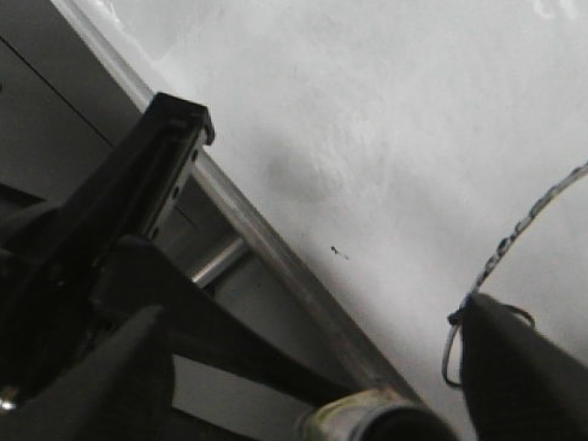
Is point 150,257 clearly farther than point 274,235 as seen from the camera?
No

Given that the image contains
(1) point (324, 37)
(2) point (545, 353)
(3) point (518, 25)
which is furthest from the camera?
(1) point (324, 37)

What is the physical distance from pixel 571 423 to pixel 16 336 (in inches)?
5.29

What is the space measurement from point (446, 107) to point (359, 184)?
0.058 metres

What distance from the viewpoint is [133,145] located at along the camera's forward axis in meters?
0.190

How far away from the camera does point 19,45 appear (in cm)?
87.3

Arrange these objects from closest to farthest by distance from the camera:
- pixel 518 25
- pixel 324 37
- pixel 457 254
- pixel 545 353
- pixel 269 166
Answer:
pixel 545 353
pixel 518 25
pixel 457 254
pixel 324 37
pixel 269 166

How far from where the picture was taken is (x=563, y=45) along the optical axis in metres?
0.172

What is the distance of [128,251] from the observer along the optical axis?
0.168m

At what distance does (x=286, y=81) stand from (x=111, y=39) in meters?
0.239

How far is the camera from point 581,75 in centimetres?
16.9

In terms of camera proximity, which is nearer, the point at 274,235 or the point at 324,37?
the point at 324,37

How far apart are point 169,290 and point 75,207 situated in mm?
37

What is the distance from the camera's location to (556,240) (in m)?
0.186

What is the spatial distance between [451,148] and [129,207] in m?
0.113

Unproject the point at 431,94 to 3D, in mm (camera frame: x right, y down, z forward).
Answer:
(51, -47, 214)

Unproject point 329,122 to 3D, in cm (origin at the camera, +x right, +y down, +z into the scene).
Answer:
(1.6, -4.5, 26.5)

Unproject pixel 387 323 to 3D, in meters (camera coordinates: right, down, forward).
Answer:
(0.040, 0.044, 0.254)

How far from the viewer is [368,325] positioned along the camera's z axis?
0.264m

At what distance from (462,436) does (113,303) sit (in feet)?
0.469

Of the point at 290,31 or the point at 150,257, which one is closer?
the point at 150,257

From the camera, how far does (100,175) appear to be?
183 millimetres

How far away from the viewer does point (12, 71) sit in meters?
0.891
